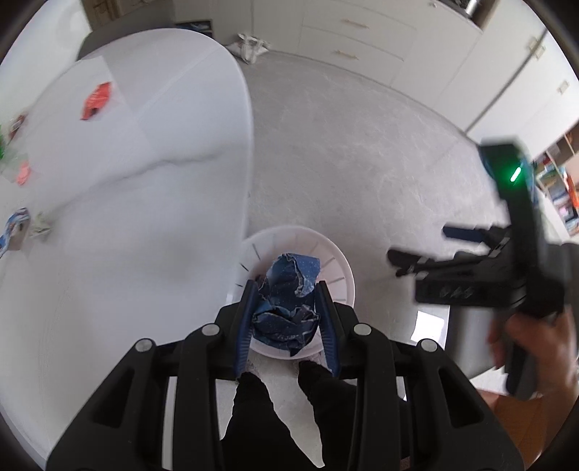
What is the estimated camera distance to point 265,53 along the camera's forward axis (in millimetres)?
1413

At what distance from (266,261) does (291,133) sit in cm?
87.8

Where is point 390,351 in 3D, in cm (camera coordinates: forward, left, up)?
(6.0, -3.4, -3.8)

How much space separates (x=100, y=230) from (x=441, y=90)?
202.9 centimetres

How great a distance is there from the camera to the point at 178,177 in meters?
0.204

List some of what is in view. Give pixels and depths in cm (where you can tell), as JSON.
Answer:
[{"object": "white table", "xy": [126, 217], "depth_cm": 18.8}, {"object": "pink scrap", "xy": [24, 174]}, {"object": "white slotted trash bin", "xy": [344, 268], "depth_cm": 42.2}, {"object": "red wrapper", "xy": [96, 99]}, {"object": "blue-white carton", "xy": [14, 225]}, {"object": "crumpled white scrap", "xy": [41, 226]}]

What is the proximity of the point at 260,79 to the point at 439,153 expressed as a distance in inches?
54.15

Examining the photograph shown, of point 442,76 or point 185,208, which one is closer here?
point 185,208

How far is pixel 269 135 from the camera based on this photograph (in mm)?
1135

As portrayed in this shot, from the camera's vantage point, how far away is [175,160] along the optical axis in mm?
209

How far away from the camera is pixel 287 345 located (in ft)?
0.307

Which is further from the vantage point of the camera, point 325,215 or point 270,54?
point 270,54

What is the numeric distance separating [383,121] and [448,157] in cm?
56.8

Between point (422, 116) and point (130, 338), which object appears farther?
point (422, 116)

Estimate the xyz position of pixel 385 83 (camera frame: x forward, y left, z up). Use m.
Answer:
(1.346, -0.801, 1.214)

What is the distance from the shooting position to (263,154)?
109.4 cm

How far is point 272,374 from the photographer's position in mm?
800

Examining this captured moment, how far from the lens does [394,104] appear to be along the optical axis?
1.333 m
